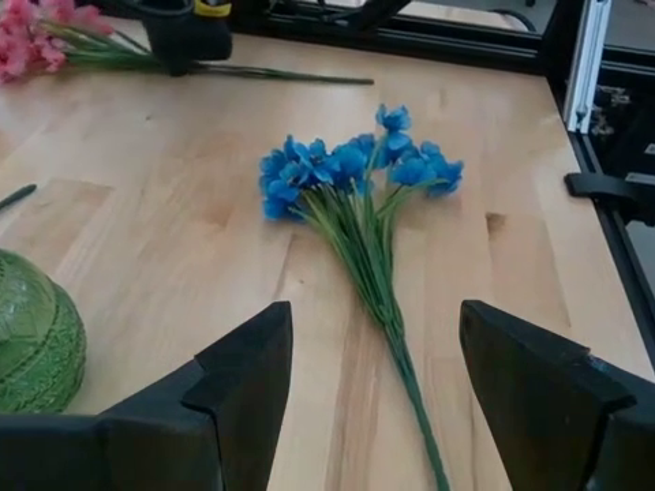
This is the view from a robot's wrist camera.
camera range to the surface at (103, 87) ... 43.2 centimetres.
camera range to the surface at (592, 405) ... 5.9 centimetres.
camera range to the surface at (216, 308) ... 27.1 centimetres.
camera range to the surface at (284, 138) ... 39.5 centimetres.
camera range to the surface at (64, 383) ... 20.6 centimetres.
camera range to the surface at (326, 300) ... 28.0 centimetres.
